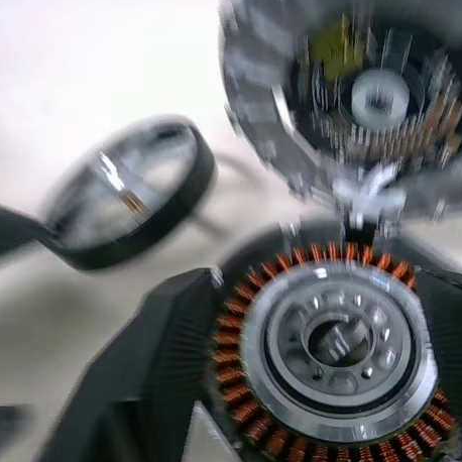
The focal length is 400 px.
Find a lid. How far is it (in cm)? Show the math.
Pixel: (138, 184)
Edge pixels: (52, 244), (205, 142)
Size in pixels = sqrt((205 - 52)**2 + (244 - 142)**2) = 184 px
True size ~ 7.6 cm
Depth = focal length * true size / size in pixels = 400 * 7.6 / 184 = 16.5 cm
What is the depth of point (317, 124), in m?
0.12
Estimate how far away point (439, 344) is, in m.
0.09
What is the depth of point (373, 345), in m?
0.12
